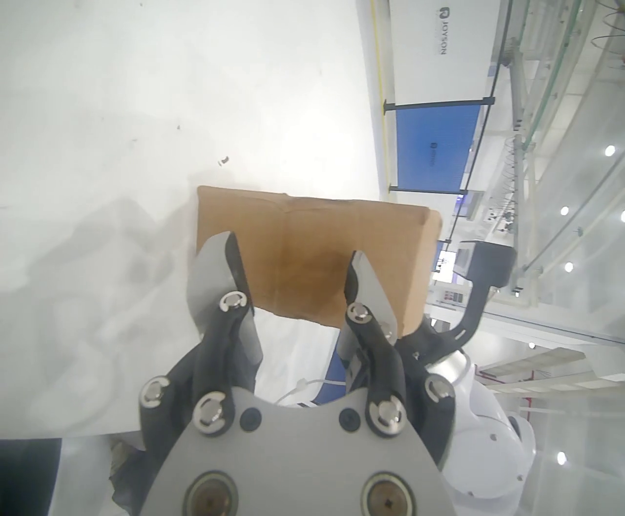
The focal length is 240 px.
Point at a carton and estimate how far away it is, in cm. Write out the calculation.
Pixel: (313, 234)
Endpoints: (307, 320), (320, 198)
Apparent size = √((320 − 307)² + (320 − 198)²) = 123 px
True size ≈ 7.7 cm
Depth = focal length × true size / apparent size = 240 × 7.7 / 123 = 15.0 cm
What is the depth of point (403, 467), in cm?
5.1
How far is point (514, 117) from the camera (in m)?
3.911
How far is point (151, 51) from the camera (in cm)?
12.8
